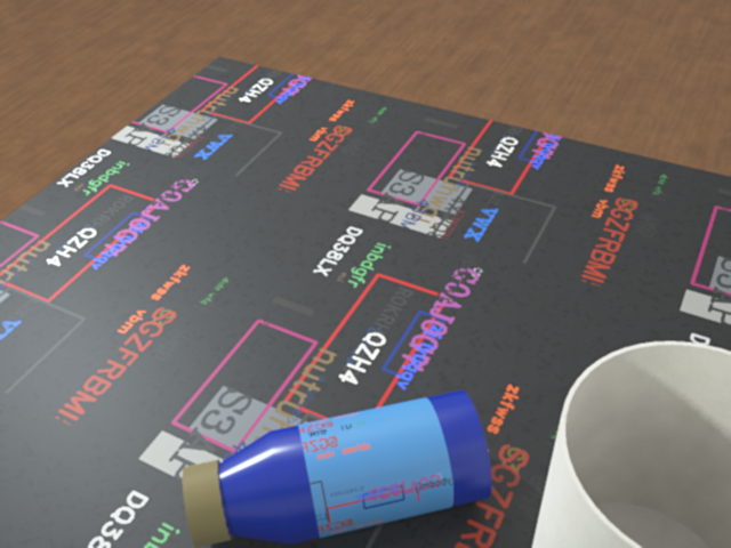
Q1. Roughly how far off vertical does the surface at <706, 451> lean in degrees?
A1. 0

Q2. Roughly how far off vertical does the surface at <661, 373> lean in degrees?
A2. 0

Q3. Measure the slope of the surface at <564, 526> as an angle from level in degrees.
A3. 90

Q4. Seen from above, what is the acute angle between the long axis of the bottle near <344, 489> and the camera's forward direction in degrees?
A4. 80

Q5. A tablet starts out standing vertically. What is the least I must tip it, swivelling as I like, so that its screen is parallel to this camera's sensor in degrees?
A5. 44

